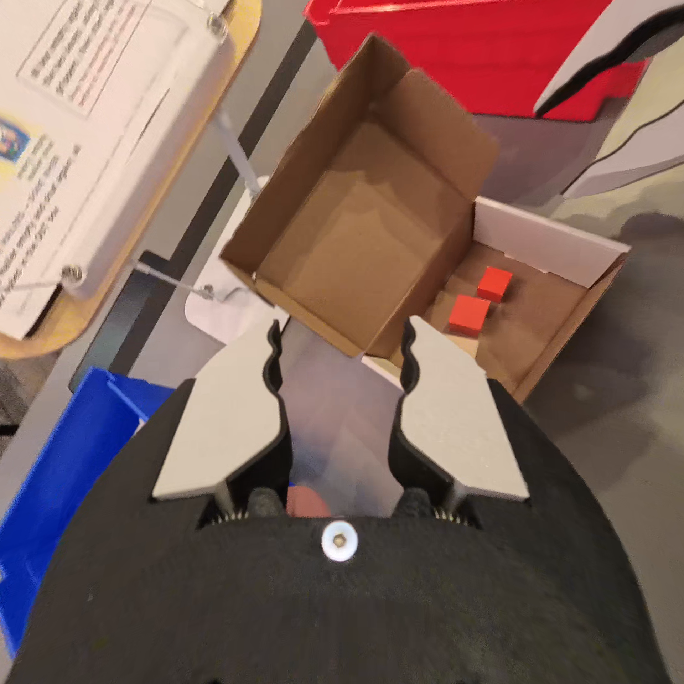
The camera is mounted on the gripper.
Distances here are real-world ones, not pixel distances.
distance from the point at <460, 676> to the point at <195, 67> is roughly 0.292 m
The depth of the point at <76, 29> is 0.181 m.
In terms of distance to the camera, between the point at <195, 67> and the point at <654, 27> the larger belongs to the point at <195, 67>.
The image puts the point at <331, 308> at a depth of 0.223 m.
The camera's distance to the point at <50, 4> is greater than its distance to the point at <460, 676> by 0.140 m.
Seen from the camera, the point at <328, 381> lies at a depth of 0.293 m.
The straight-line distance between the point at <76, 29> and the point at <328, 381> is 0.305 m.
